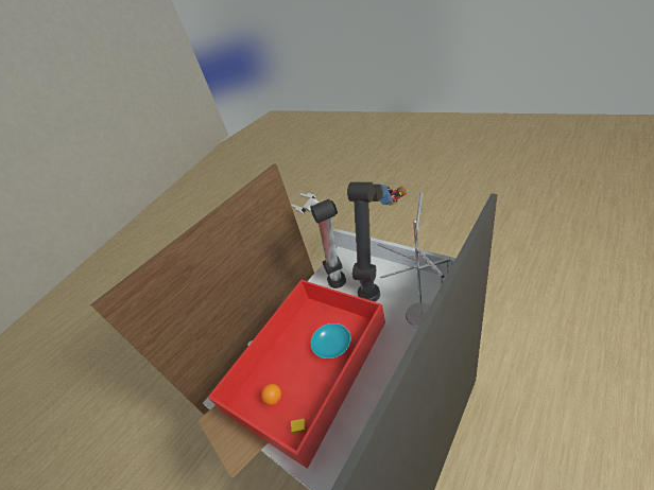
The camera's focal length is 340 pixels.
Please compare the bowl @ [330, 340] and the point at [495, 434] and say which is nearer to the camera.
The bowl @ [330, 340], by the look of it.
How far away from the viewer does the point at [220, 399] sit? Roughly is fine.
Depth: 1.2 m.
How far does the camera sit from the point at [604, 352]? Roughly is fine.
The camera is 1.9 m from the point at [604, 352].
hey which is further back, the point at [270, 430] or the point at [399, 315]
The point at [399, 315] is the farther one.
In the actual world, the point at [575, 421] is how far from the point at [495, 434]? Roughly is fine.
That's roughly 0.4 m.
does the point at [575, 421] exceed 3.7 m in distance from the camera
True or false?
false
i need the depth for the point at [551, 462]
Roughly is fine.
1.6 m.
